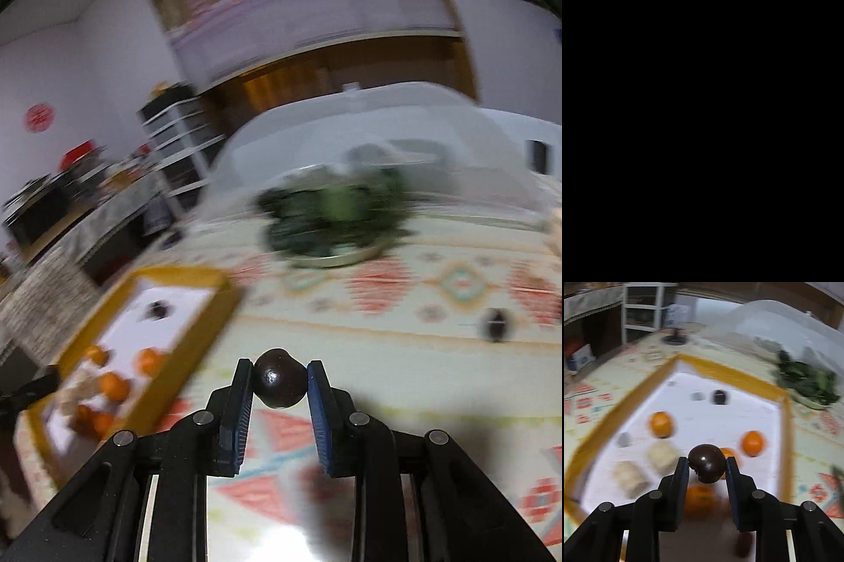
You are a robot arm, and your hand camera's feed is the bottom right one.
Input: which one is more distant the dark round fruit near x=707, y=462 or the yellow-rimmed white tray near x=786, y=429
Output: yellow-rimmed white tray
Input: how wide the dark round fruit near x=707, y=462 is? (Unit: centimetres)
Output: 2.5
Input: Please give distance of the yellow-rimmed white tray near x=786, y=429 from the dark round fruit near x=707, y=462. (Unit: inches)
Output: 7.2
